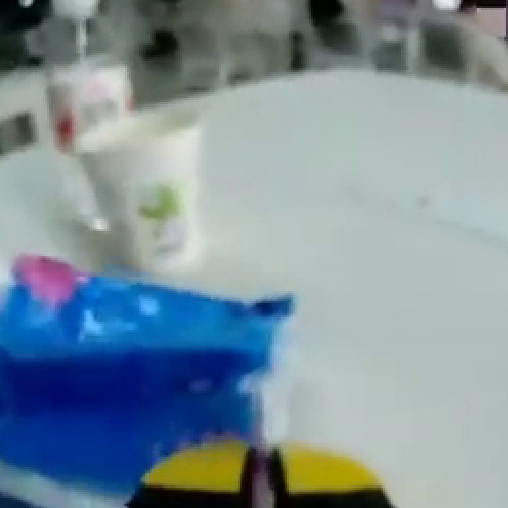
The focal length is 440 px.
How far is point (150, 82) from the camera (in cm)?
427.1
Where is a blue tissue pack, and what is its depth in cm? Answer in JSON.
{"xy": [87, 377], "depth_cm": 12.9}
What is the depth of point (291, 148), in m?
0.430
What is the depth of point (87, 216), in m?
0.311
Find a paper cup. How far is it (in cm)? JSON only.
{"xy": [142, 156], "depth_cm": 20.3}
